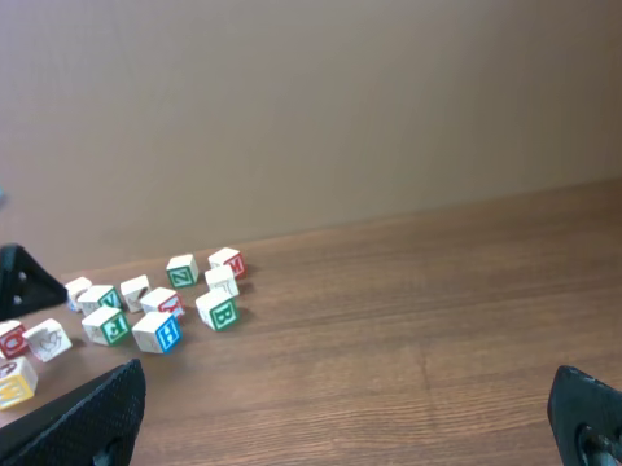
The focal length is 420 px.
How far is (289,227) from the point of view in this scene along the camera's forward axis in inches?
25.41

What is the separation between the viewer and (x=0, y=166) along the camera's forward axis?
0.613 m

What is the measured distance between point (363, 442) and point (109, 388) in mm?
252

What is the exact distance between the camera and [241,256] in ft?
1.821

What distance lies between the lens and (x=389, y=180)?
0.614 meters

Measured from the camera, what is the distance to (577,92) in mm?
559

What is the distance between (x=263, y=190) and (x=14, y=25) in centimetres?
35.9

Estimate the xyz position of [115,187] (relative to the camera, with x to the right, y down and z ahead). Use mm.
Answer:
(-277, -66, 623)

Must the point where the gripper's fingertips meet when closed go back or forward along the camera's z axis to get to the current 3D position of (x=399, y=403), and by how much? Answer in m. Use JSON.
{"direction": "forward", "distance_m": 0.223}

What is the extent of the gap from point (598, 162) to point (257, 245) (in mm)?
529

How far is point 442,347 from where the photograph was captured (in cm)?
36.2

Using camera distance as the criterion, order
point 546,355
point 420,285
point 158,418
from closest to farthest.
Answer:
1. point 546,355
2. point 158,418
3. point 420,285

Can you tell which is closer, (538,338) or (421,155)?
(538,338)

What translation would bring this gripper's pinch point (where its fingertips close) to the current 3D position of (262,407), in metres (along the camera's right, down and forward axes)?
(-0.047, 0.107, 0.251)

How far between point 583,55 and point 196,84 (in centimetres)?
52.5

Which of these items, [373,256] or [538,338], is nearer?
[538,338]

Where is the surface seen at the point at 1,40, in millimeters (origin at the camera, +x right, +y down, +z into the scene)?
(-379, -237, 548)

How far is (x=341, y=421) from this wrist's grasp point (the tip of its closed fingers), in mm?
245

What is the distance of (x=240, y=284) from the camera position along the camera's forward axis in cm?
53.6

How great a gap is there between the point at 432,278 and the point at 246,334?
8.19 inches

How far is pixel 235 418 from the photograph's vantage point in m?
0.340

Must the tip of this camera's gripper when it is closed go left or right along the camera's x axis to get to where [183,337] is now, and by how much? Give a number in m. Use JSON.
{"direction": "left", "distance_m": 0.142}

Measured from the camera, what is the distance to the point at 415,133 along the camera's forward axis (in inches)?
23.06

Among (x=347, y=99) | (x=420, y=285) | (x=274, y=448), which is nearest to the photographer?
(x=274, y=448)

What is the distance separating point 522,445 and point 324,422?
139 millimetres

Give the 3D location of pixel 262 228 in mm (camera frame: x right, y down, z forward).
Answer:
(-72, -7, 647)
